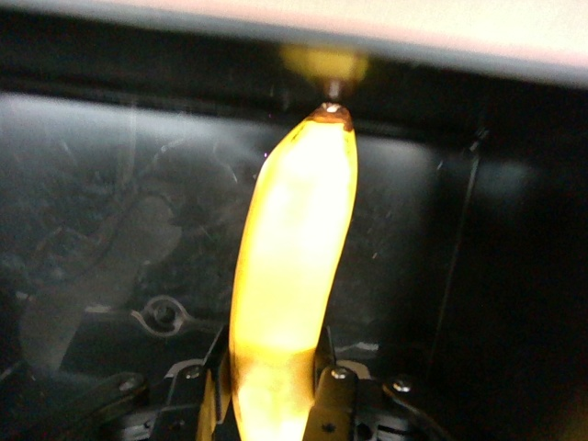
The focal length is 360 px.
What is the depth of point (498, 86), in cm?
9.4
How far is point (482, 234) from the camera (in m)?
0.167
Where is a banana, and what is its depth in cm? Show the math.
Location: (289, 277)
Opposite edges: (237, 262), (333, 282)
Apparent span = √((333 − 237)² + (282 − 262)²) = 98 px
Actual span ≈ 3.4 cm
Depth = focal length × actual span / apparent span = 360 × 3.4 / 98 = 12.5 cm
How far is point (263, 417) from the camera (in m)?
0.129
